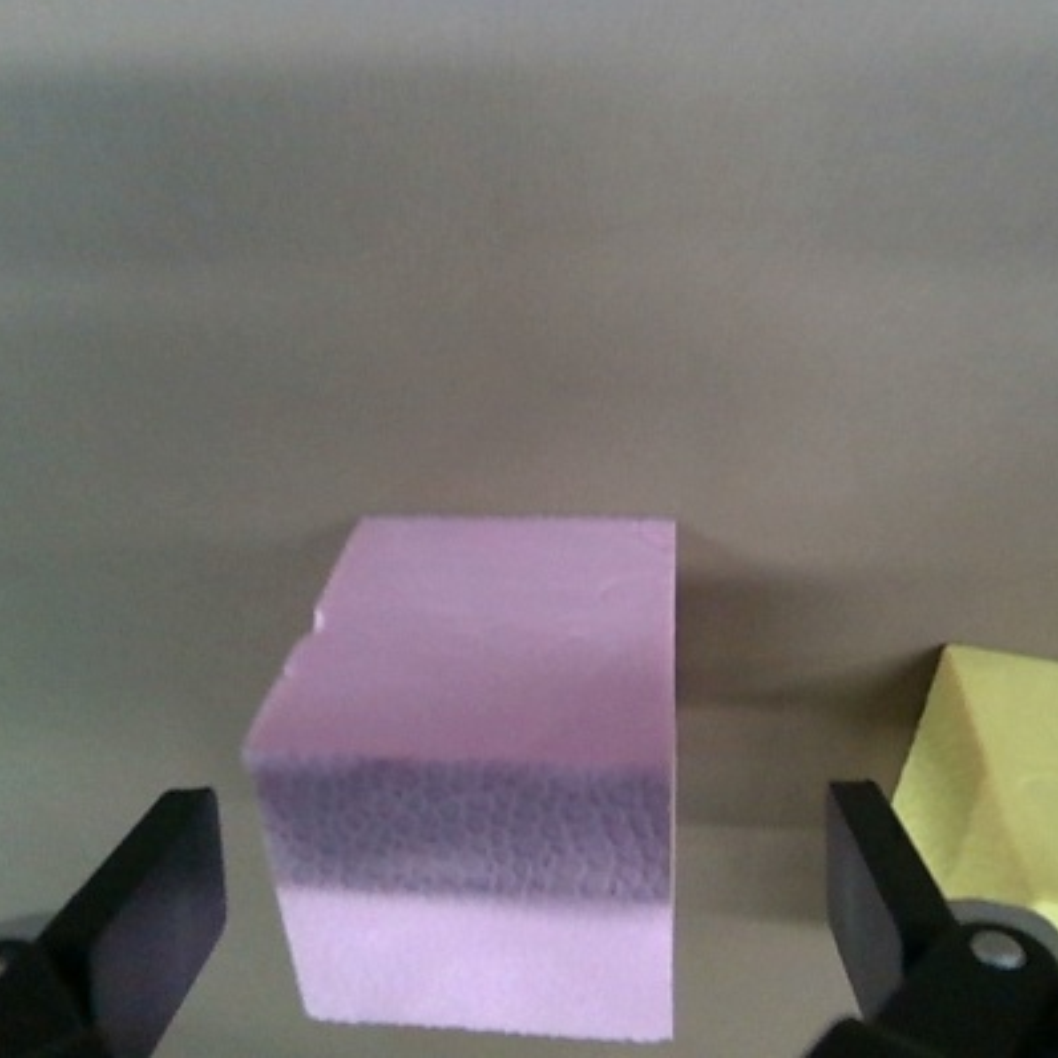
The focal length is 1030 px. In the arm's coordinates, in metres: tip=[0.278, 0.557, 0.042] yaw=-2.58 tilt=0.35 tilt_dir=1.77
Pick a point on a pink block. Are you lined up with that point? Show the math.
Pink block: pixel (477, 774)
Spot straight below the gripper: (528, 798)
Gap right in the picture ~ -0.003 m
Gap up in the picture ~ 0.024 m
Picture right, in the arm's axes = (cos(yaw), sin(yaw)) = (cos(-2.58), sin(-2.58)) = (-0.846, -0.533)
Picture up, in the arm's axes = (-sin(yaw), cos(yaw)) = (0.533, -0.846)
Move = gap right * picture right + gap up * picture up = -0.003 * (-0.846, -0.533) + 0.024 * (0.533, -0.846) = (0.015, -0.019) m
New position = tip + move = (0.278, 0.557) + (0.015, -0.019) = (0.293, 0.538) m
Length of the move = sqrt(0.015**2 + (-0.019)**2) = 0.024 m
Lined up (within 0.02 m)? 0.024 >= 0.02, so no
